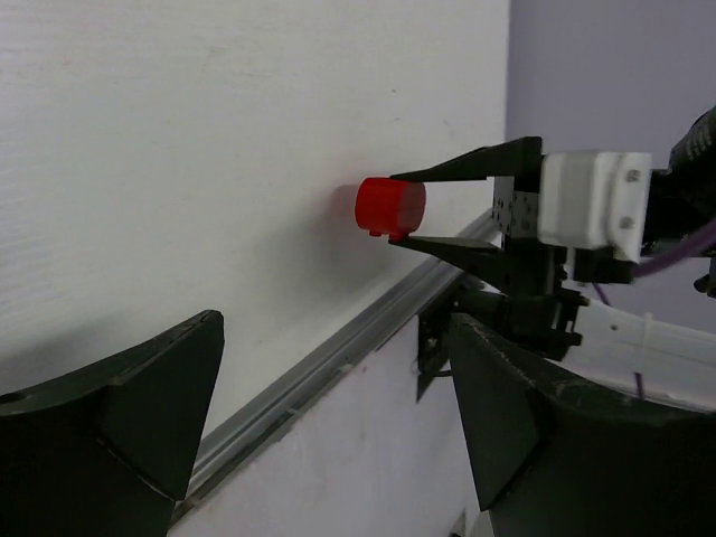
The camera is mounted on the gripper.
**Find the depth of the spot at pixel <79, 510>. Give it in cm.**
Depth: 7.4 cm.

**What's the depth of the spot at pixel <215, 394> in this frame? Give it in cm.**
The camera is 26.3 cm from the spot at pixel <215, 394>.

**How much larger is the depth of the spot at pixel <493, 318> than that of the spot at pixel <225, 181>? Give it in cm.**
Depth difference is 27.3 cm.

**What distance separates the spot at pixel <224, 95> from the camera? Give it in cm.**
About 23.6 cm.

**Estimate the distance from the camera to the spot at pixel <557, 388>. Give it in cm.**
Its depth is about 8.1 cm.

